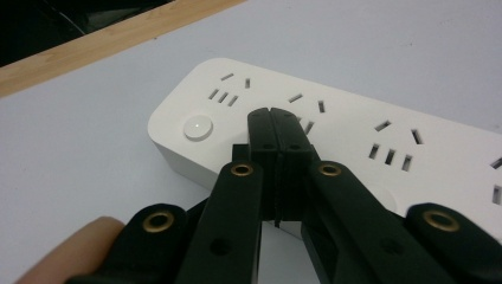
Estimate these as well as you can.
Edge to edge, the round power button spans 1.5 cm.
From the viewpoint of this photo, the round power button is 13.0 cm away.
